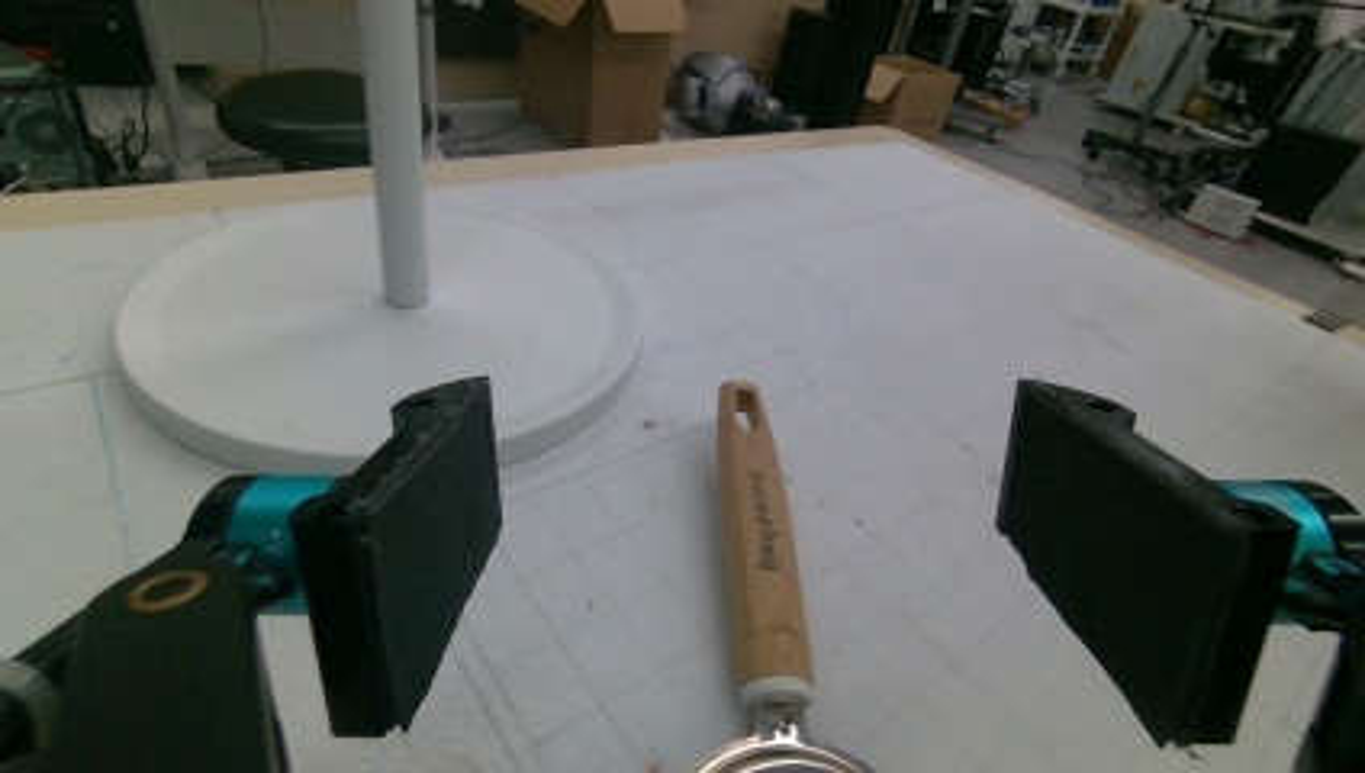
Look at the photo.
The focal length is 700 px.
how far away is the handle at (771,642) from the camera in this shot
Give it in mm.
~191 millimeters.
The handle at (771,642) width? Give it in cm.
~2.1 centimeters.
